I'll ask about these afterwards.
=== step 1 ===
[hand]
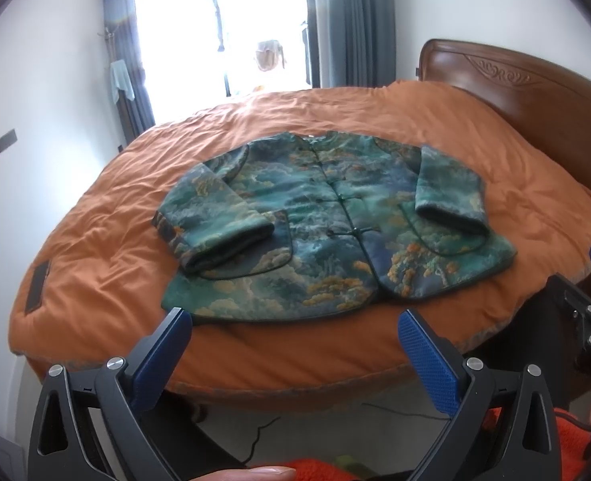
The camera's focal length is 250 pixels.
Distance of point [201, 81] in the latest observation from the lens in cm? Roughly 249 centimeters.
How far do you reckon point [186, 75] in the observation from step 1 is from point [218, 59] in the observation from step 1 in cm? It comes to 44 centimeters.
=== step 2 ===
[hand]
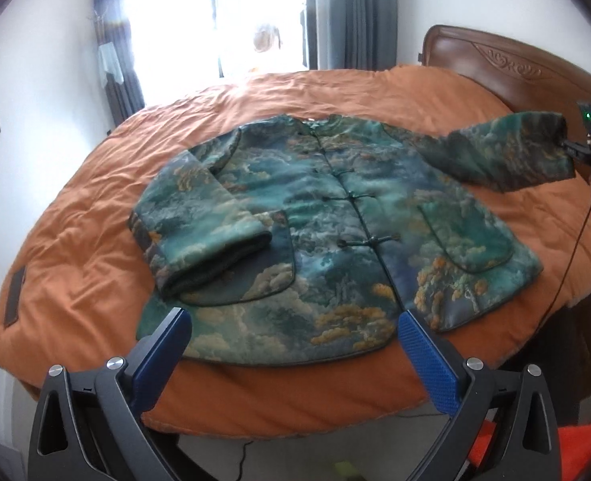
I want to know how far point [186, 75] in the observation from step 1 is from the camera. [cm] About 238 centimeters from the camera.
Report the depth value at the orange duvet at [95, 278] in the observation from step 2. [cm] The depth is 27 centimeters.
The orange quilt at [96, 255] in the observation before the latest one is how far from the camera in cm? Estimated at 38 centimeters.
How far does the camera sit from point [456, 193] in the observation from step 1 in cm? Roughly 43 centimeters from the viewpoint.
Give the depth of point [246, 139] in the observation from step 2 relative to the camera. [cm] Estimated at 52 centimeters.
